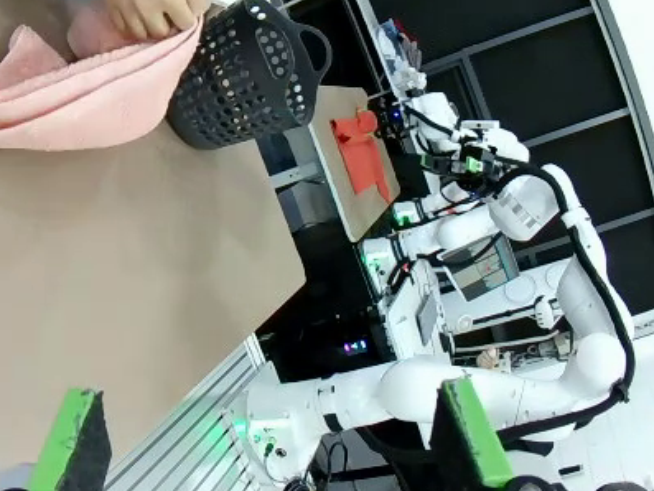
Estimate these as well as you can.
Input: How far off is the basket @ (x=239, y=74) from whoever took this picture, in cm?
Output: about 85.6 cm
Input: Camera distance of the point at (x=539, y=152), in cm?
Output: about 419.3 cm
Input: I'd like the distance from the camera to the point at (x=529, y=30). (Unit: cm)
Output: about 396.2 cm
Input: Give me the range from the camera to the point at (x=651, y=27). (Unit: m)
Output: about 3.525 m
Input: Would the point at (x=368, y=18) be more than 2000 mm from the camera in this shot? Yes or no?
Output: yes
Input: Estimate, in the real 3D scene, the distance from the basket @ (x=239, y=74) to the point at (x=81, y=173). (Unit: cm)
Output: about 28.9 cm
